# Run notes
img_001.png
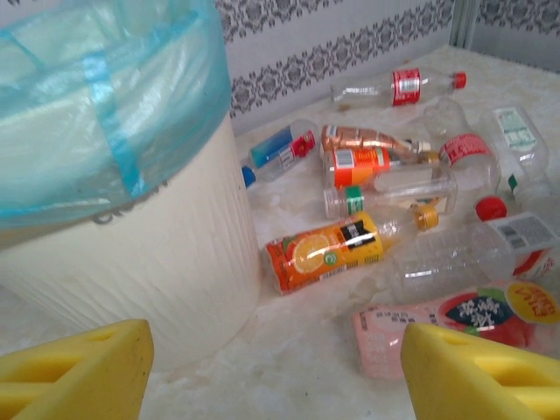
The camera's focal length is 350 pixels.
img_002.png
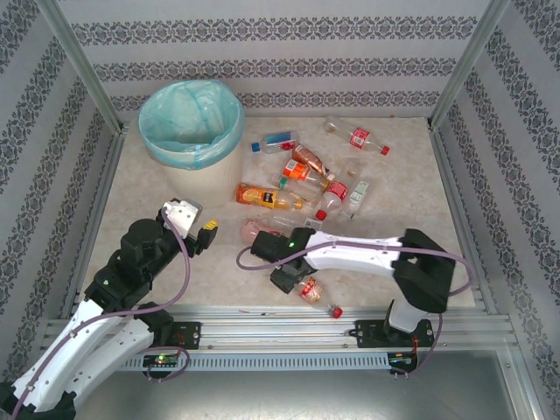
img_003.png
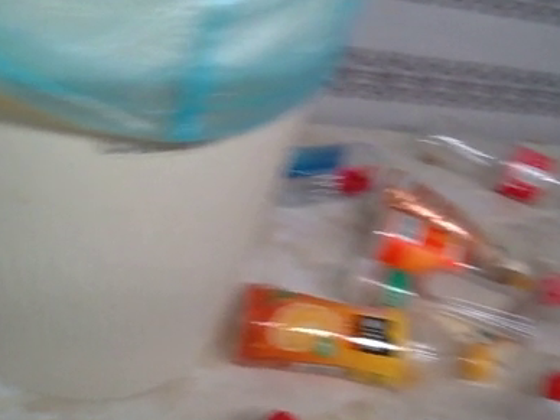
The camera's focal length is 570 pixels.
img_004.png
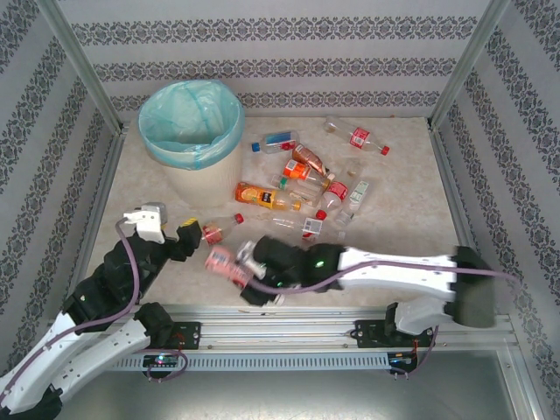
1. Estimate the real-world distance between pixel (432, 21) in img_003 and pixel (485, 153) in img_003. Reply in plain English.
~17.9 centimeters
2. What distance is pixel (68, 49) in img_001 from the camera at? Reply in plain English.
About 34.8 centimeters.
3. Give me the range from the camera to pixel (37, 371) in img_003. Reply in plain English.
It's about 35.8 centimeters away.
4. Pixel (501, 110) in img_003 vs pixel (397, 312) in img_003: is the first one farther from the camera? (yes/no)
yes
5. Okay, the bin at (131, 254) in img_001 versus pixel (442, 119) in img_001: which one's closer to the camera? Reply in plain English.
That would be the bin at (131, 254) in img_001.
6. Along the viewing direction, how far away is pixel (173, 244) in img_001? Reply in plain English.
Approximately 24.9 centimeters.
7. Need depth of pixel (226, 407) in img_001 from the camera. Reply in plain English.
The depth is 33.1 centimeters.
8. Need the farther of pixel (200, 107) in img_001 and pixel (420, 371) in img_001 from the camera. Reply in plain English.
Pixel (200, 107) in img_001 is the more distant one.
